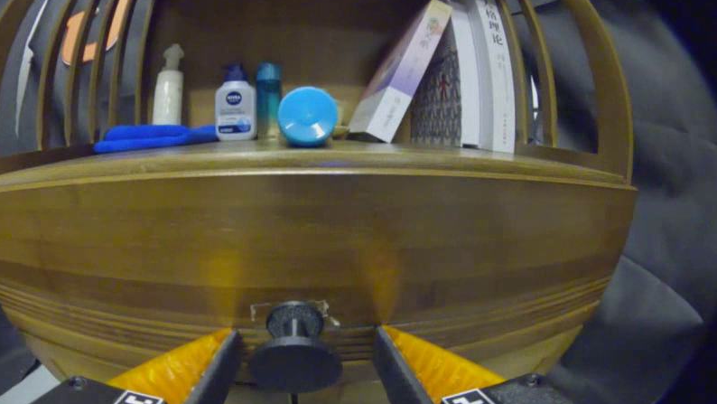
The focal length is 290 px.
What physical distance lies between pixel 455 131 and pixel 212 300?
0.311 m

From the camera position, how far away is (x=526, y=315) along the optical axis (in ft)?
0.551

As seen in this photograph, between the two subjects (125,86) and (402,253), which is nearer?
(402,253)

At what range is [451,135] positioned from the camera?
13.04 inches

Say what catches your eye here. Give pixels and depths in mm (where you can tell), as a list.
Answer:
- box (399, 72): 274 mm
- cloth (146, 136): 270 mm
- spray bottle (167, 85): 338 mm
- ball (308, 117)
- worktop (302, 157): 113 mm
- drawer (302, 239): 118 mm

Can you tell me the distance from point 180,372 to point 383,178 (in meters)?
0.122

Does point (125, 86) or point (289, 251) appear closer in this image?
point (289, 251)

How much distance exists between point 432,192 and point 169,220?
0.113m

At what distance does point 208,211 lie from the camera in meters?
0.106

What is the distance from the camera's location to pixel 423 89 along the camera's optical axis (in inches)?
15.34

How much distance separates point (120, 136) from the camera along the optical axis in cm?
25.9

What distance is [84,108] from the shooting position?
24.3cm

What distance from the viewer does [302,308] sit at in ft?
0.412

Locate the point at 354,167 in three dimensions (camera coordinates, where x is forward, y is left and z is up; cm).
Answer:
(11.5, 0.1, 1.6)

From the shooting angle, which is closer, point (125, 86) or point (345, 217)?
point (345, 217)

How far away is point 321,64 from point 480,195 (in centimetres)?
40.4

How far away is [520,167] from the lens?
13.1cm

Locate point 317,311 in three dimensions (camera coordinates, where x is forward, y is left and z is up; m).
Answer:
(0.129, 0.018, -0.060)
